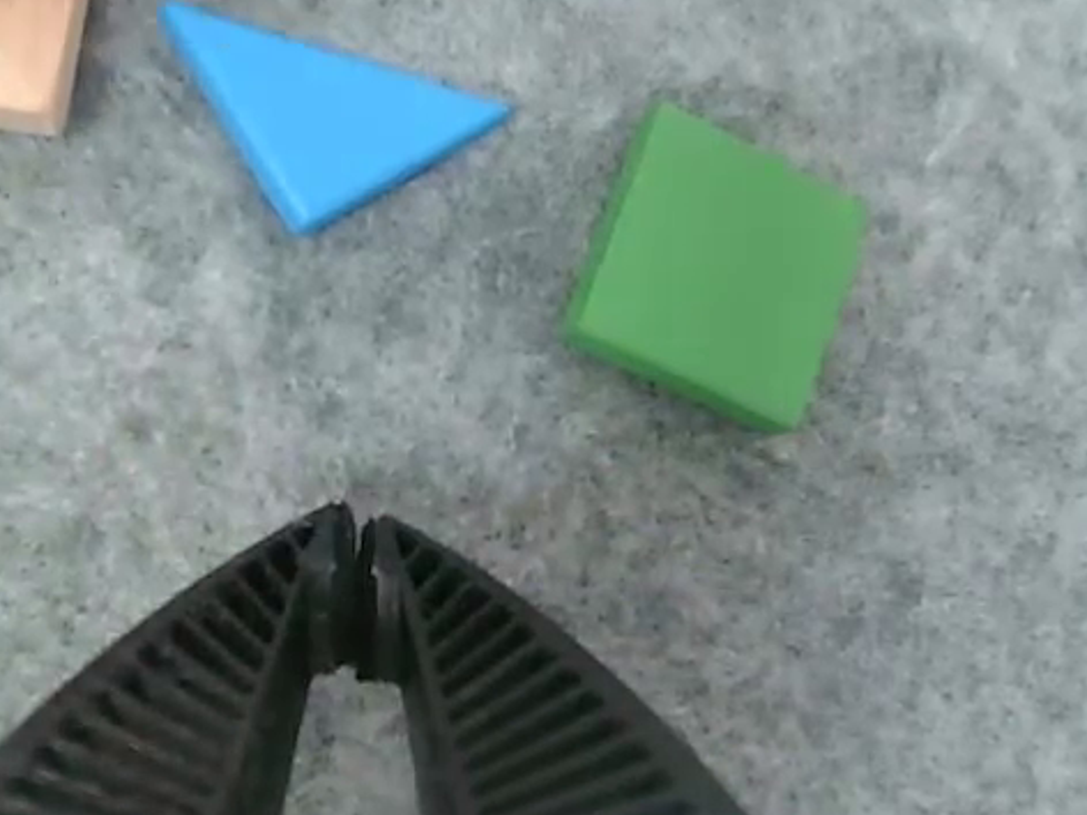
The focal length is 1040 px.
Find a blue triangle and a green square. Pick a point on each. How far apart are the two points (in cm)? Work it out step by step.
Blue triangle: at (330, 127), depth ≈ 13.6 cm
Green square: at (724, 254), depth ≈ 14.3 cm
Offset across the image ≈ 5.6 cm
Depth offset = 14.3 − 13.6 = 0.7 cm
Distance = √(offset across the image² + depth offset²) = √(5.6² + 0.7²) = 5.6 cm
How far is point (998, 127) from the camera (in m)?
0.166
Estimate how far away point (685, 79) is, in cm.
15.6
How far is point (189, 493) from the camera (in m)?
0.135
